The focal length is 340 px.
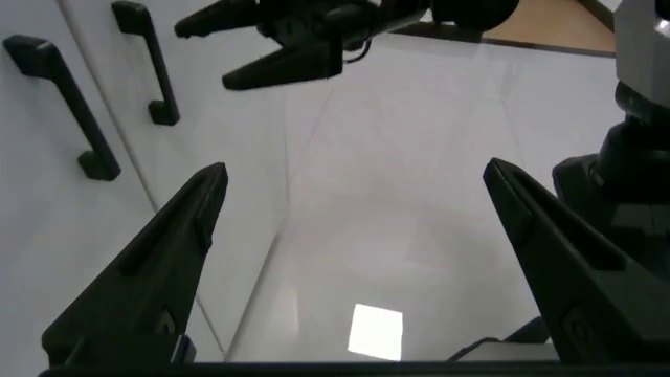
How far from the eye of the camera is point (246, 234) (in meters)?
0.628

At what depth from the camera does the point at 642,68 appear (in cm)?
29.5

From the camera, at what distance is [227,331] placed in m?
0.600

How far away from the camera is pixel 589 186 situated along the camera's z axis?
40.1 cm

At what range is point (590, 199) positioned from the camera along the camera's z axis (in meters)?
0.397

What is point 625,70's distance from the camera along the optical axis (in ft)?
1.046

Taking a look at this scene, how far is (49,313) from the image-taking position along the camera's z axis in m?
0.242
